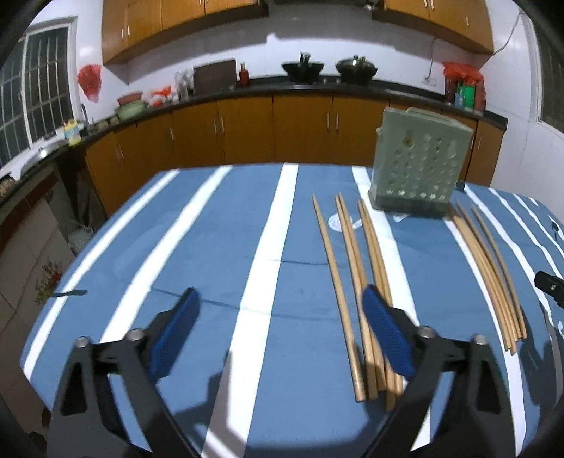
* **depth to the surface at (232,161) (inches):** 59.5
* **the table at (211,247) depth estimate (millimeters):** 245
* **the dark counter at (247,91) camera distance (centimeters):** 118.8
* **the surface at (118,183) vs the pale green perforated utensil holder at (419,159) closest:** pale green perforated utensil holder at (419,159)
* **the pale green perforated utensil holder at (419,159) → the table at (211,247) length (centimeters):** 28.2
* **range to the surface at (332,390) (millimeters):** 120
